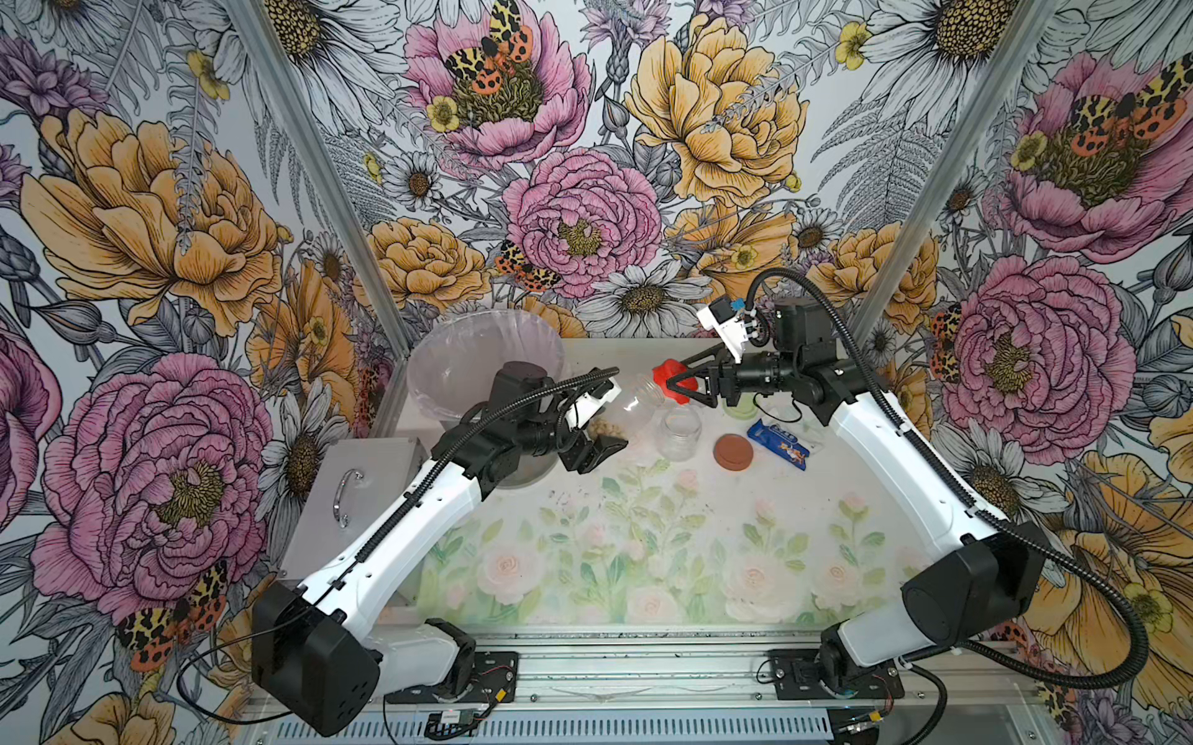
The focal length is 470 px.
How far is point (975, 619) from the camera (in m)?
0.437
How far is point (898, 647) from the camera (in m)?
0.555
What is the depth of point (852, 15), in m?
0.747
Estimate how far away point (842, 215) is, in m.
1.006
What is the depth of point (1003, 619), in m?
0.461
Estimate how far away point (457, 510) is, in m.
0.514
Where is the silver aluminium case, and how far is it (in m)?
(350, 477), 0.777 m
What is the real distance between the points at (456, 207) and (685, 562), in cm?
84.9
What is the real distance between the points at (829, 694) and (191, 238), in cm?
113.0
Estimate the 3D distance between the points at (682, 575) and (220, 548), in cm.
72.7
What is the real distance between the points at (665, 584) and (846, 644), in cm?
30.4
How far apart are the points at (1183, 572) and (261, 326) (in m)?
1.298
